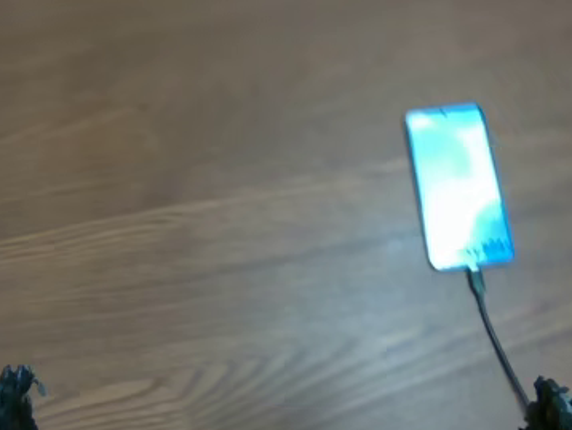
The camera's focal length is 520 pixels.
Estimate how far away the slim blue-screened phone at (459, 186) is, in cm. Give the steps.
Physical size ≈ 16.3 cm
Endpoints: (446, 108), (473, 269)
Size in the image = sqrt((473 - 446)^2 + (269 - 108)^2) = 163 px
Depth = focal length * physical size / size in the image = 520 * 16.3 / 163 = 52.0 cm
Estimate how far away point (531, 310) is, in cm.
46.2
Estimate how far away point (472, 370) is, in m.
0.453
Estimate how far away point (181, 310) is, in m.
0.490
